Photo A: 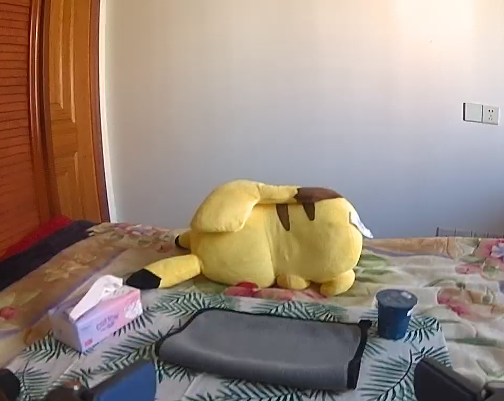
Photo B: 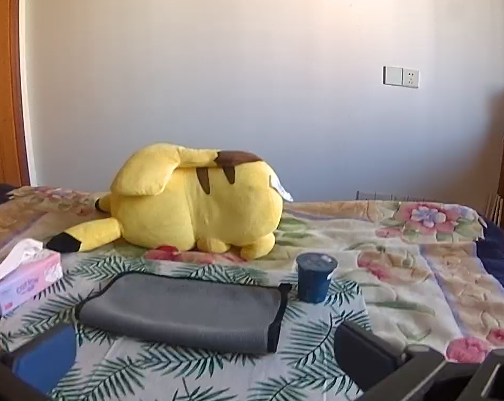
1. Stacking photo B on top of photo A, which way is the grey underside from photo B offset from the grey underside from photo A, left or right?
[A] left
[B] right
[A]
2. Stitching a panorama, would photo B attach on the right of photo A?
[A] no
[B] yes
[B]
